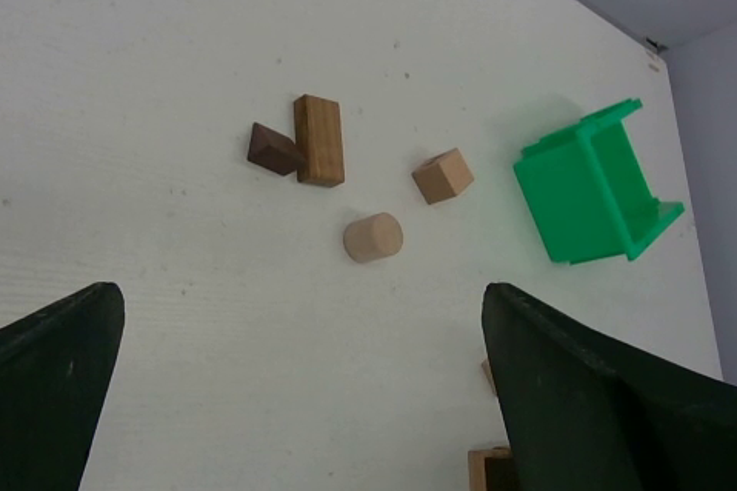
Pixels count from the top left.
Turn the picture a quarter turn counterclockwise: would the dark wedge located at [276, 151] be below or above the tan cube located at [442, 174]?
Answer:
below
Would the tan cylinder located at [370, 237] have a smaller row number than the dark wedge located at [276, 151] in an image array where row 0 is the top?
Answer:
no
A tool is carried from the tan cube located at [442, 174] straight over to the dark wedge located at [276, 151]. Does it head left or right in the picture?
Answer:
left
